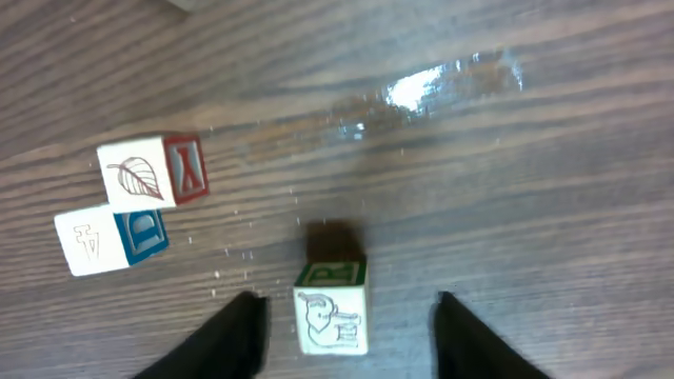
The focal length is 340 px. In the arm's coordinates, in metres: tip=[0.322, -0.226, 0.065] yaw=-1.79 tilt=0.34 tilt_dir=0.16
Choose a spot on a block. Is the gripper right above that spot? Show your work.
Block: pixel (108, 240)
Going straight down, the gripper lands at: (354, 240)
Error right in the picture ~ -0.105 m
Error up in the picture ~ 0.003 m
Picture right, in the arm's axes = (cos(yaw), sin(yaw)) = (cos(-1.79), sin(-1.79)) = (-0.217, -0.976)
Picture up, in the arm's axes = (-sin(yaw), cos(yaw)) = (0.976, -0.217)
Move = error right * picture right + error up * picture up = -0.105 * (-0.217, -0.976) + 0.003 * (0.976, -0.217) = (0.026, 0.102) m
Target = tip + move = (0.322, -0.226) + (0.026, 0.102) = (0.348, -0.124) m
Distance to move = sqrt(0.026**2 + 0.102**2) = 0.105 m
Lined up (within 0.02 m)? 0.105 >= 0.02, so no
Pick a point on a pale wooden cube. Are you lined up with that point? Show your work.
Pale wooden cube: pixel (153, 168)
Going straight down, the gripper lands at: (354, 240)
Error right in the picture ~ -0.081 m
Error up in the picture ~ 0.035 m
Picture right, in the arm's axes = (cos(yaw), sin(yaw)) = (cos(-1.79), sin(-1.79)) = (-0.217, -0.976)
Picture up, in the arm's axes = (-sin(yaw), cos(yaw)) = (0.976, -0.217)
Move = error right * picture right + error up * picture up = -0.081 * (-0.217, -0.976) + 0.035 * (0.976, -0.217) = (0.052, 0.071) m
Target = tip + move = (0.322, -0.226) + (0.052, 0.071) = (0.374, -0.155) m
Distance to move = sqrt(0.052**2 + 0.071**2) = 0.088 m
Lined up (within 0.02 m)? 0.088 >= 0.02, so no
